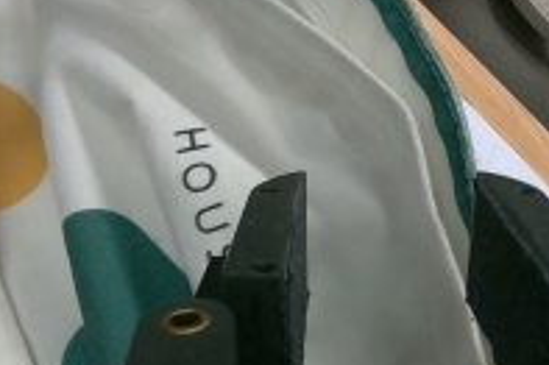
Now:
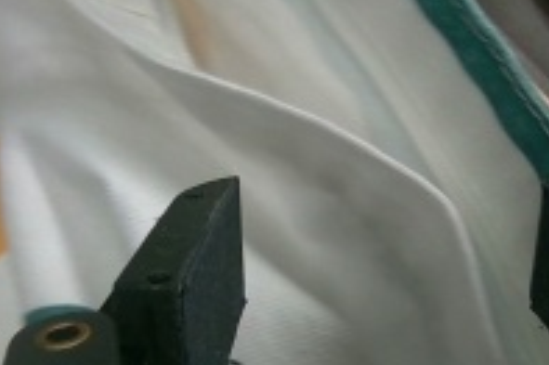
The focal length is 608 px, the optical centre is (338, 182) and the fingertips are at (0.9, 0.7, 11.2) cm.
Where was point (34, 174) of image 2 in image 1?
[71, 103]
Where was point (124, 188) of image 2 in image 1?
[147, 108]
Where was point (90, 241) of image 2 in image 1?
[119, 159]
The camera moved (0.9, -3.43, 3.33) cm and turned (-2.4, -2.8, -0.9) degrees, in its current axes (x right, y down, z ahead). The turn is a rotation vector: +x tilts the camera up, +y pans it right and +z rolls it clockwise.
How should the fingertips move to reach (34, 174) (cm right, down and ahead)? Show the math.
Same point in image 1: (71, 103)
Lens distortion: small
With the camera's turn undone = (71, 103) rotated by (2.4, 2.8, 0.9) degrees = (106, 75)
Shift in y = 75 - 174 = -99 px
Pixels from centre = 75 - 182 = -107 px
Depth = (focal length * move down - pixels from centre * move ahead) / shift = (608 * (-3.43) - (-107) * 3.33) / (-99) = (-2085.44 - (-356.31)) / (-99) = -1729.13 / (-99) = 17.5 cm
Right of the camera = (x - centre x) * depth / focal length = (34 - 338) * 17.5 / 608 = -8.8 cm
Down from the camera = (y - centre y) * depth / focal length = (174 - 182) * 17.5 / 608 = -0.2 cm
From the fingertips = (right, down, depth) - fingertips = (-8.8, -0.2, 17.5) - (0.9, 0.7, 11.2) = (-9.7, -0.9, 6.3) cm
Between the fingers? no
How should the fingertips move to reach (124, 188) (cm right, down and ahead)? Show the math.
Same point in image 1: (147, 108)
Lens distortion: small
With the camera's turn undone = (147, 108) rotated by (2.4, 2.8, 0.9) degrees = (180, 80)
Shift in y = 80 - 188 = -108 px
Pixels from centre = 80 - 182 = -102 px
Depth = (focal length * move down - pixels from centre * move ahead) / shift = (608 * (-3.43) - (-102) * 3.33) / (-108) = (-2085.44 - (-339.66)) / (-108) = -1745.78 / (-108) = 16.2 cm
Right of the camera = (x - centre x) * depth / focal length = (124 - 338) * 16.2 / 608 = -5.7 cm
Down from the camera = (y - centre y) * depth / focal length = (188 - 182) * 16.2 / 608 = 0.2 cm
From the fingertips = (right, down, depth) - fingertips = (-5.7, 0.2, 16.2) - (0.9, 0.7, 11.2) = (-6.6, -0.5, 5.0) cm
Between the fingers? no
